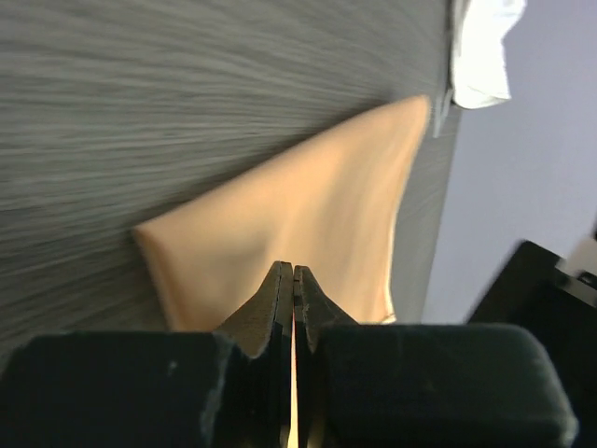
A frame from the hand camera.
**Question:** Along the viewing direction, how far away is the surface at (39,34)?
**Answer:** 0.075 m.

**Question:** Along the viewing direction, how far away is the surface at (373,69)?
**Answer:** 0.238 m.

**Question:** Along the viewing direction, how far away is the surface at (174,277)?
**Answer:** 0.119 m.

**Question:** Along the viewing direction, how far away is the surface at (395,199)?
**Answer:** 0.306 m.

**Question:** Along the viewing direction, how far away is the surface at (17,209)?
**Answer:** 0.078 m.

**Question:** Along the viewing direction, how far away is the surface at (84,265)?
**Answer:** 0.094 m.

